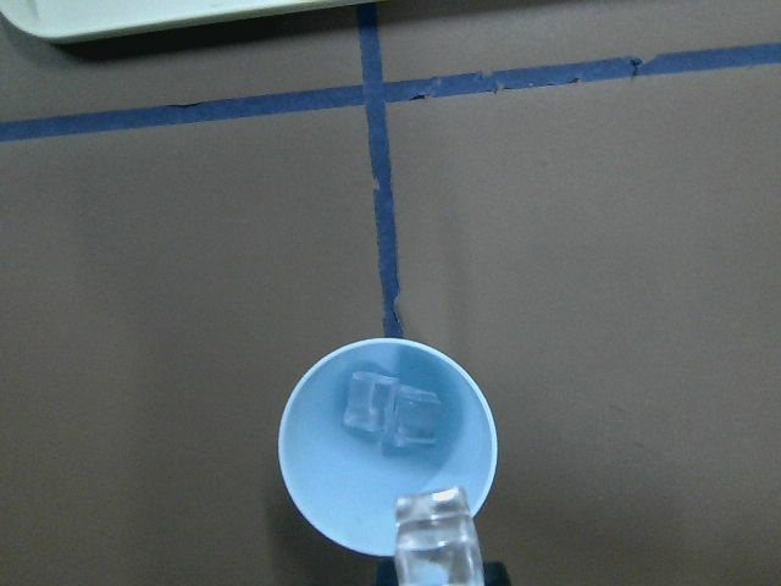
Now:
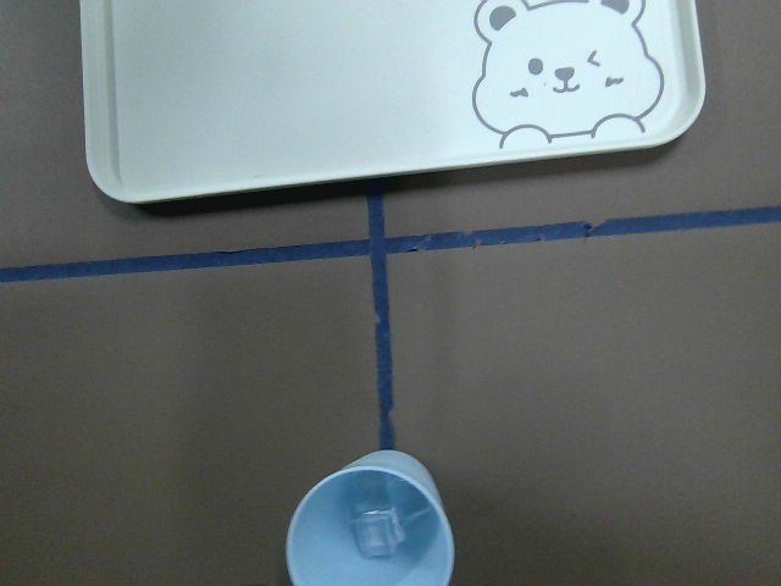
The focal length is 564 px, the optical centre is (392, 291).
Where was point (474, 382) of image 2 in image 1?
[496, 259]
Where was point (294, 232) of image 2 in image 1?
[267, 78]
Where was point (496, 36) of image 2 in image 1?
out of view
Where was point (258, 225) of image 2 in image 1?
[220, 69]
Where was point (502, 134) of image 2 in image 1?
out of view
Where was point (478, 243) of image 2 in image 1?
[501, 87]
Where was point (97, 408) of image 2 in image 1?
[26, 308]
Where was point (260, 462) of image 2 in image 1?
[237, 365]
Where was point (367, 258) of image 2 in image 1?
[362, 109]
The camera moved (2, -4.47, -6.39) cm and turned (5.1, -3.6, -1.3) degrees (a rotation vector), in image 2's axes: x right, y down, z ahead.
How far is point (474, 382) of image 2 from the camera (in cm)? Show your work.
Same point in image 1: (496, 259)
Lens distortion: small
With the camera's turn undone = (496, 259) rotated by (-5.1, 3.6, 1.3) degrees = (533, 312)
Parallax in y = 312 − 382 = -70 px
Pixels from centre = 312 − 291 = 21 px
Depth = (focal length × move down − pixels from centre × move ahead) / parallax = (564 × (-4.47) − 21 × (-6.39)) / (-70) = (-2521.08 − (-134.19)) / (-70) = -2386.89 / (-70) = 34.1 cm
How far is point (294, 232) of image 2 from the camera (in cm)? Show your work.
Same point in image 1: (267, 78)
Lens distortion: small
With the camera's turn undone = (267, 78) rotated by (-5.1, 3.6, 1.3) degrees = (311, 133)
Parallax in y = 133 − 232 = -99 px
Pixels from centre = 133 − 291 = -158 px
Depth = (focal length × move down − pixels from centre × move ahead) / parallax = (564 × (-4.47) − (-158) × (-6.39)) / (-99) = (-2521.08 − 1009.62) / (-99) = -3530.7 / (-99) = 35.7 cm
